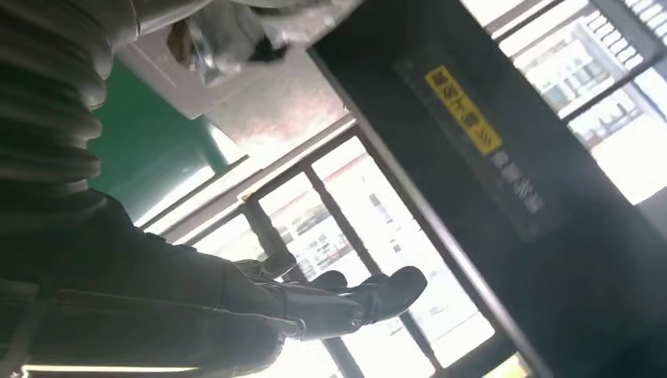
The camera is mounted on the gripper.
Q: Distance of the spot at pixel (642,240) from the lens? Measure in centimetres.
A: 22 cm
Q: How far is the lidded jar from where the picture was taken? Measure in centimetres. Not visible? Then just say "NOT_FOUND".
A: NOT_FOUND
